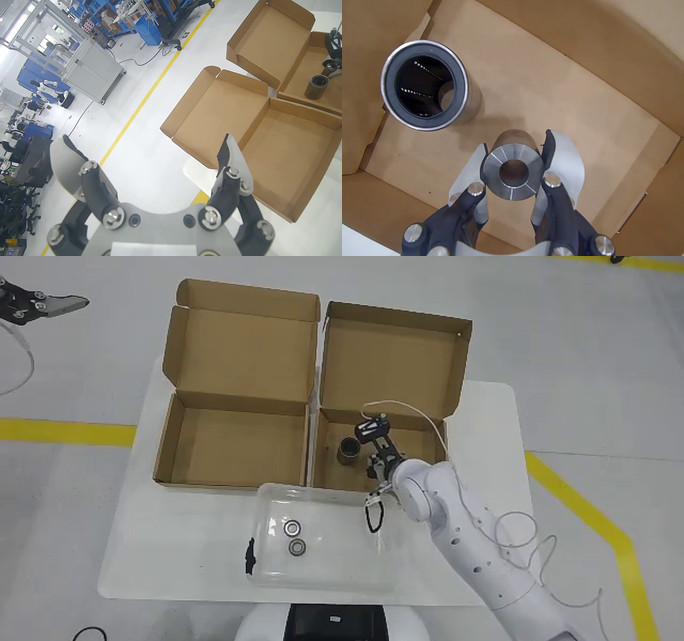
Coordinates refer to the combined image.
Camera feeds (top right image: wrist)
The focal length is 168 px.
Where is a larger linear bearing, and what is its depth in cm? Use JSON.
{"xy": [424, 86], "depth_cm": 12.9}
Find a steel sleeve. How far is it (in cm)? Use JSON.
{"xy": [514, 172], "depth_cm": 10.8}
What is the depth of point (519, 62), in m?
0.15
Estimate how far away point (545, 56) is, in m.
0.15
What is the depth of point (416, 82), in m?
0.12
